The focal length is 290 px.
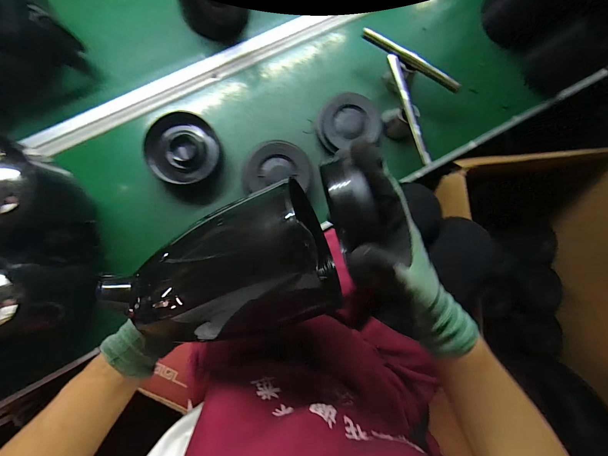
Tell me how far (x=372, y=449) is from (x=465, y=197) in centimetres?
49.4

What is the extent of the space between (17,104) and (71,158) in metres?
0.126

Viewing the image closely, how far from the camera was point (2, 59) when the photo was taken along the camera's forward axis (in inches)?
17.49

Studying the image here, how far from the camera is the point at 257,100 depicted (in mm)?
552

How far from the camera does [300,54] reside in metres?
0.560

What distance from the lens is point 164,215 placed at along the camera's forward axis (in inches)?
20.65

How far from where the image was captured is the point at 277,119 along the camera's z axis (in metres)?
0.556

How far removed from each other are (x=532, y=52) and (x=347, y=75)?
1.177ft

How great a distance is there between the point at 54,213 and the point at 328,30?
0.544 metres

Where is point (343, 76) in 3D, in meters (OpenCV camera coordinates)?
(0.077, -0.294, 0.570)

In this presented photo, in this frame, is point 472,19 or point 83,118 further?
point 472,19

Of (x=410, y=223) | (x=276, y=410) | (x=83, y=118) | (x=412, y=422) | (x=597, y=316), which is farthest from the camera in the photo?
(x=597, y=316)

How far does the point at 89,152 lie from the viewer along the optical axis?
0.490 metres

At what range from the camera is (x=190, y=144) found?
501mm

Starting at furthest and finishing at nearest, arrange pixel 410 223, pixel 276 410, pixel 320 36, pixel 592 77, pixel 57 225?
pixel 592 77
pixel 320 36
pixel 57 225
pixel 276 410
pixel 410 223

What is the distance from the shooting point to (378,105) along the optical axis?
0.578m

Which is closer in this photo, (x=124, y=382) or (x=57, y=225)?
(x=124, y=382)

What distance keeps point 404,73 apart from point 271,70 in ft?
0.810

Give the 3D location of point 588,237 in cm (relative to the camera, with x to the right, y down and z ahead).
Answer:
(70.1, 2.2, 72.1)

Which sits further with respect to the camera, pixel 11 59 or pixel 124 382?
pixel 11 59

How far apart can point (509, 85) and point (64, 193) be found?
0.811m

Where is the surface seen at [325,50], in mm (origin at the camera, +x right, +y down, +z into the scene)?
(42, -339, 561)

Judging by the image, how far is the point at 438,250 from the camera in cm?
53.6
